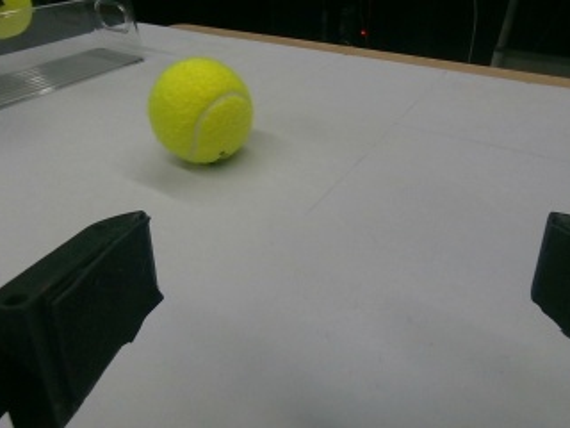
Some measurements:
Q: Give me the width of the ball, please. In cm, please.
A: Close to 6.2 centimetres.
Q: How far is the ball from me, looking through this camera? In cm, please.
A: 22.5 centimetres.
